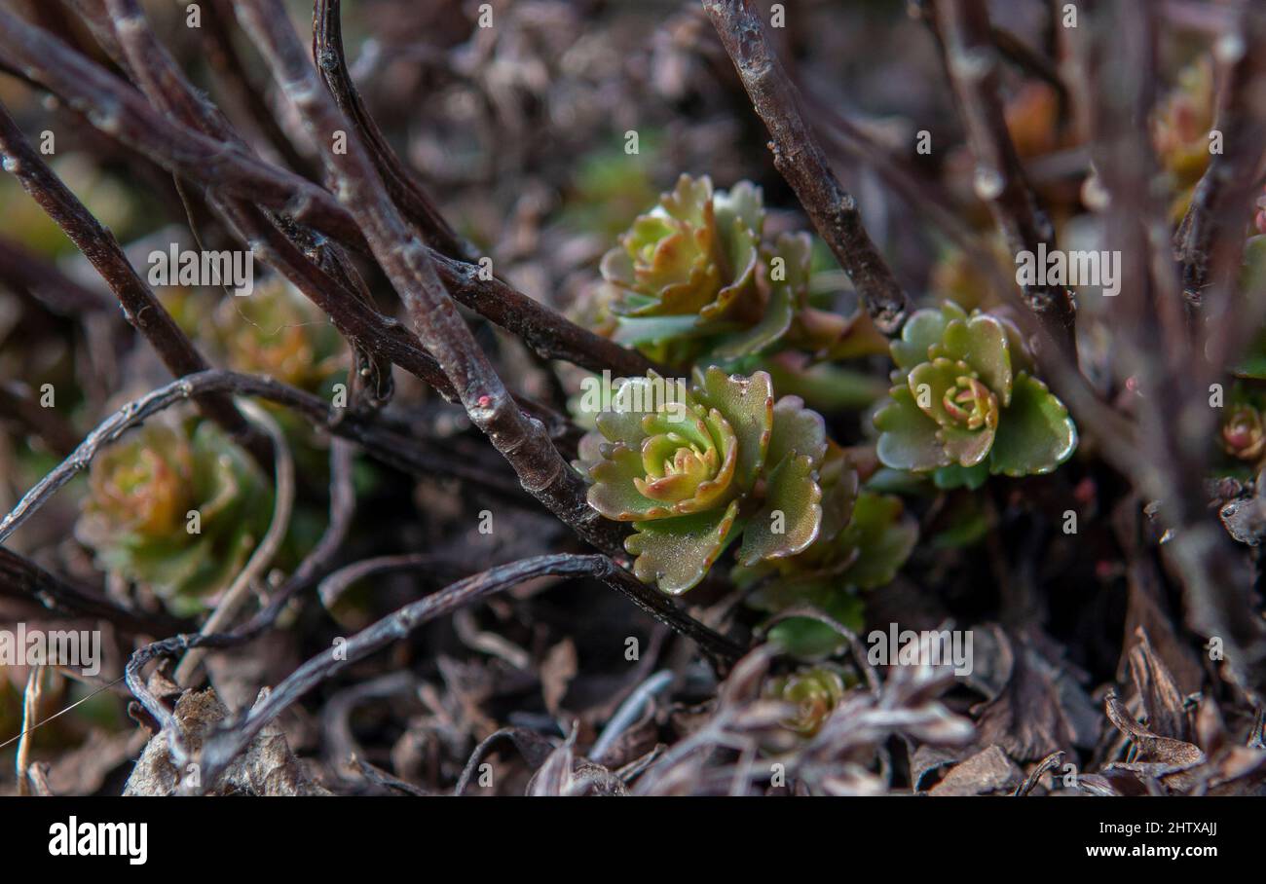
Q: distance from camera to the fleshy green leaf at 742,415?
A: ~130 mm
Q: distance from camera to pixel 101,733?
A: ~161 mm
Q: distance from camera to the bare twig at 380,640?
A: ~118 mm
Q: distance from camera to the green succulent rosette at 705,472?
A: ~128 mm
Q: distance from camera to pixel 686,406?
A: ~130 mm
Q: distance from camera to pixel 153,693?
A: ~134 mm
